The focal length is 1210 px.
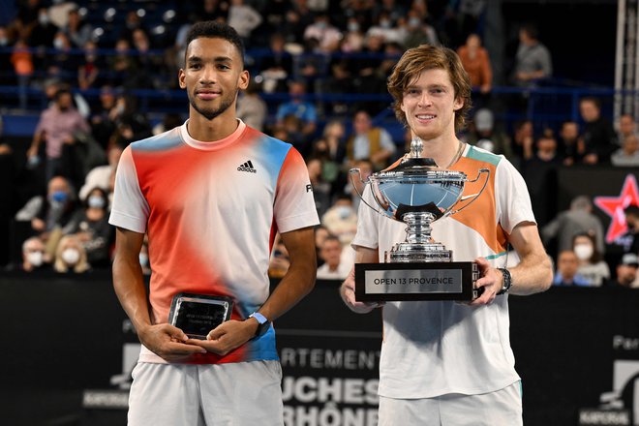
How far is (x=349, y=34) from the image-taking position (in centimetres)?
1745

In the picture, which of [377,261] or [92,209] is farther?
[92,209]

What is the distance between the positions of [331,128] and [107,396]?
638 centimetres

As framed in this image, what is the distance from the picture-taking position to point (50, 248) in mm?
11180

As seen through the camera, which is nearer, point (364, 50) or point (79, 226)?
point (79, 226)

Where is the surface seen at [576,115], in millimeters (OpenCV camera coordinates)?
(3316, -1255, 15609)

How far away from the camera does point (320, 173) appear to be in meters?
12.8

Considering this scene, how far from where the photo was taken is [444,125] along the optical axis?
439 centimetres

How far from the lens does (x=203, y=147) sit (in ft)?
14.6

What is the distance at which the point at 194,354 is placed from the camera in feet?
14.1

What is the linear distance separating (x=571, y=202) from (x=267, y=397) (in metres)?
8.25

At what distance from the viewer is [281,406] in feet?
14.5

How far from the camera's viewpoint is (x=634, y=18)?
17234 millimetres

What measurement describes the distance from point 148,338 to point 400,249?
0.94 meters

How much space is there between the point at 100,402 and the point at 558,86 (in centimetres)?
1435

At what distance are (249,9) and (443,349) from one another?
14.6 metres

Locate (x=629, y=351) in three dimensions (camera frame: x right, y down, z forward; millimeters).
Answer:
(1990, 891, 7762)

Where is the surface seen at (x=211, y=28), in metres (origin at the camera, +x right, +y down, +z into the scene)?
(-0.39, -0.66, 4.35)

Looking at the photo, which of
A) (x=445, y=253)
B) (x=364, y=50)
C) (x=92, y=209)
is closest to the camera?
(x=445, y=253)

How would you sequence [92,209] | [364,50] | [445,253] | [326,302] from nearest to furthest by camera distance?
[445,253], [326,302], [92,209], [364,50]

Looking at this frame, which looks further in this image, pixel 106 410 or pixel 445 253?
pixel 106 410

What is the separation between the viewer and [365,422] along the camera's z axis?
7.78 meters

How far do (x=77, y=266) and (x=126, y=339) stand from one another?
2.49 metres
